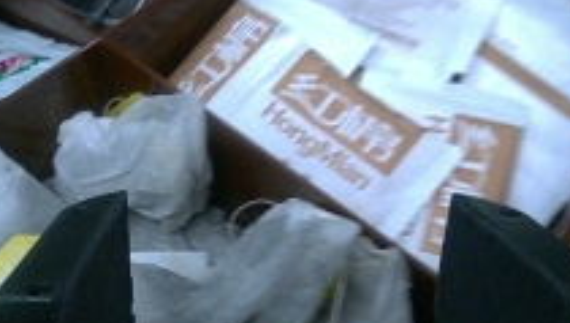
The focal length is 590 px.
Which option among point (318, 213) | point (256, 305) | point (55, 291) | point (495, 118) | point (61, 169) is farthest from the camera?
point (495, 118)

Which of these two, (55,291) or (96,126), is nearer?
(55,291)

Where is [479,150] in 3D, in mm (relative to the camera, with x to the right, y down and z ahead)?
(54, -3, 173)

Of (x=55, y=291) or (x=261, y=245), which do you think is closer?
(x=55, y=291)

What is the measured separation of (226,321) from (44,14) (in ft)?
0.393

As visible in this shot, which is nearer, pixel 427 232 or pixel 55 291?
pixel 55 291

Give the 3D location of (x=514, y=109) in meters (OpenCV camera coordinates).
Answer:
(0.066, -0.015, 0.181)

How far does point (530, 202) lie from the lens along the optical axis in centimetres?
17.3

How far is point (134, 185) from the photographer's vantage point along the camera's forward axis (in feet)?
0.473

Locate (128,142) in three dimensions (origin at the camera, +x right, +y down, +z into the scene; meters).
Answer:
(-0.040, -0.005, 0.148)

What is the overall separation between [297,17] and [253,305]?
11.0 centimetres

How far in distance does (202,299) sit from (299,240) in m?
0.024

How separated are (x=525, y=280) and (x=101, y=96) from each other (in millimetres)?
129

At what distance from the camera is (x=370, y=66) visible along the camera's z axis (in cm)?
18.8

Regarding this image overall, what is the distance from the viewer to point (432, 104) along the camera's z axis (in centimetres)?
18.2

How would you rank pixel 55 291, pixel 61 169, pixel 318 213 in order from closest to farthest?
pixel 55 291 < pixel 318 213 < pixel 61 169

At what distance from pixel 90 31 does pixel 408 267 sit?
10.8 cm

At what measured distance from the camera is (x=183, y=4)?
18.5 cm

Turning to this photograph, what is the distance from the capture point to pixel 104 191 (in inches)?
5.83

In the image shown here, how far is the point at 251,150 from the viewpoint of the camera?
14.6cm

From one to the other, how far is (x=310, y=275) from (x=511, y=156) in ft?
0.273

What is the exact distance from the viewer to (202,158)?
0.145 meters

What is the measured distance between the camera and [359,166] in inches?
6.65
